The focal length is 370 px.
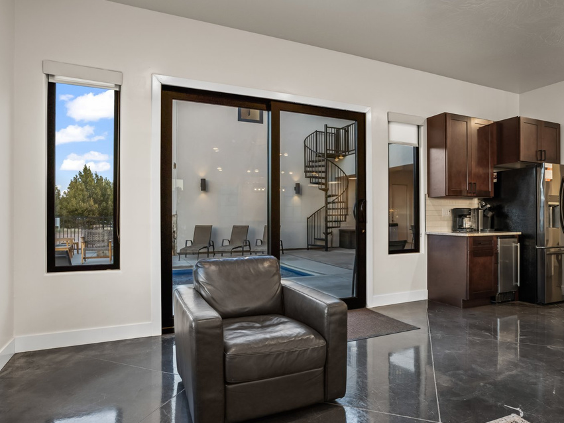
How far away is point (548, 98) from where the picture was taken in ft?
17.8

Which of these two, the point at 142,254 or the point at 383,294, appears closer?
the point at 142,254

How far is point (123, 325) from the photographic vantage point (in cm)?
341

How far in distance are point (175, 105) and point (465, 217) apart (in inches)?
160

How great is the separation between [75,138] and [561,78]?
624 centimetres

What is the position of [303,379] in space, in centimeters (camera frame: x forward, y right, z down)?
(202, 12, 94)

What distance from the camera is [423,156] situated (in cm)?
502

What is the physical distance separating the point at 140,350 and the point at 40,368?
0.70 m

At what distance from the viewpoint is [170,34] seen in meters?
3.68

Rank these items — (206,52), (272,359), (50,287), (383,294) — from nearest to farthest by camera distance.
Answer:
(272,359) → (50,287) → (206,52) → (383,294)

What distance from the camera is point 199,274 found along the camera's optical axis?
257cm

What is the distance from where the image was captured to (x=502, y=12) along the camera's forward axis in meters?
3.50

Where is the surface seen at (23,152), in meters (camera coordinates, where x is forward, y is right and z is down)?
(3.16, -2.18, -0.49)

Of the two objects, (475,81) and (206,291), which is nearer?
(206,291)

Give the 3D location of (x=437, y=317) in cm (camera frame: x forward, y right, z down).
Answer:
(405, 175, 119)

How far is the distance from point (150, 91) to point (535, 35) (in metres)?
4.11

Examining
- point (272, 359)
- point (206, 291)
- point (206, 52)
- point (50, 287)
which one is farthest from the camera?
point (206, 52)

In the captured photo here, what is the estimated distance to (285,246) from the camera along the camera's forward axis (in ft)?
13.9

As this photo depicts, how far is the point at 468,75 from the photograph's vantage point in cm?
513

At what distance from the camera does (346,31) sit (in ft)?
13.0

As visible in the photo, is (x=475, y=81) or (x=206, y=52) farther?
(x=475, y=81)

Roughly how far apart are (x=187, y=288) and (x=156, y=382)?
659 millimetres

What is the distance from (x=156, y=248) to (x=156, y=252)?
1.3 inches
